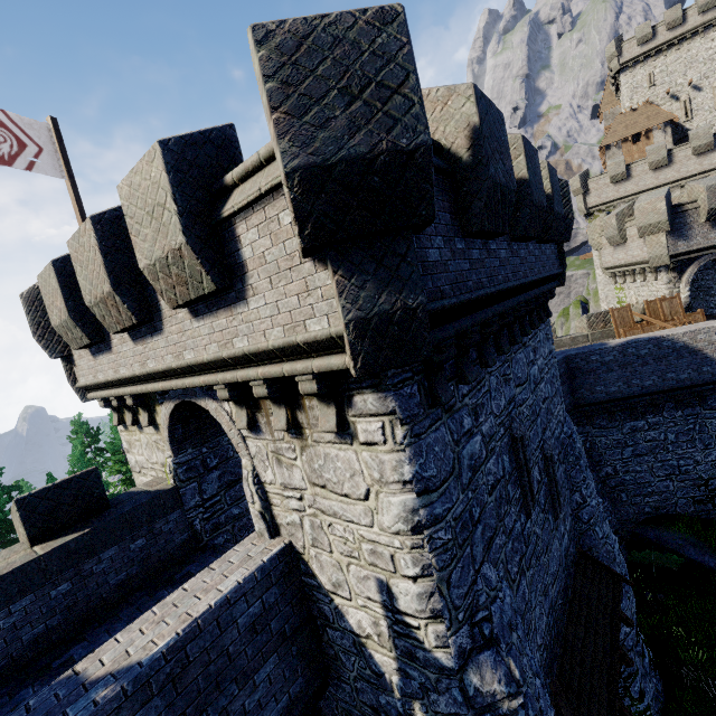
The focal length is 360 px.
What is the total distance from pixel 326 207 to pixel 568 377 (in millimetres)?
17276

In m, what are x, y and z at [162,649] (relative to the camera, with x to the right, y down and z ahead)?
(-2.47, 3.68, 4.52)

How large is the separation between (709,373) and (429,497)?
62.9ft

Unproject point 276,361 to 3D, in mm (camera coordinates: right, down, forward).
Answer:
(-1081, 52, 4770)

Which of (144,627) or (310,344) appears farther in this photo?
(144,627)

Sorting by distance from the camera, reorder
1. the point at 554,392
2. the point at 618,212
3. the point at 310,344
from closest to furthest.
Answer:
the point at 310,344
the point at 554,392
the point at 618,212

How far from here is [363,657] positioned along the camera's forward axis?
18.9 feet

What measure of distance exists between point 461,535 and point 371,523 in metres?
1.32

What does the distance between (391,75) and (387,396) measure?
3181 mm

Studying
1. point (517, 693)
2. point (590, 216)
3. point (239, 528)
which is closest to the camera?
point (517, 693)

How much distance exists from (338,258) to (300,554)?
5.15m

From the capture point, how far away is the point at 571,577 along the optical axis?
33.0ft

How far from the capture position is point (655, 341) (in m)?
16.4

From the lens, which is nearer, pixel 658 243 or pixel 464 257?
pixel 464 257

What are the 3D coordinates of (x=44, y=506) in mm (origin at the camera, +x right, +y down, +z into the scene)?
(-6095, 2879, 6953)

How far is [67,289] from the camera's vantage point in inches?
294

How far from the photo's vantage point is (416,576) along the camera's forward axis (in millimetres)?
4691

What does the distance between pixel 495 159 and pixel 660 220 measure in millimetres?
20654

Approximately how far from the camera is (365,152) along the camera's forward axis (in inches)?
123

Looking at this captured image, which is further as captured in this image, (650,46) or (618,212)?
(650,46)

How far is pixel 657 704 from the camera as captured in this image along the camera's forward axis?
1157cm

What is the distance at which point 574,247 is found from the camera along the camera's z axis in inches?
3105

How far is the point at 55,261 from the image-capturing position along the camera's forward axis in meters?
7.36
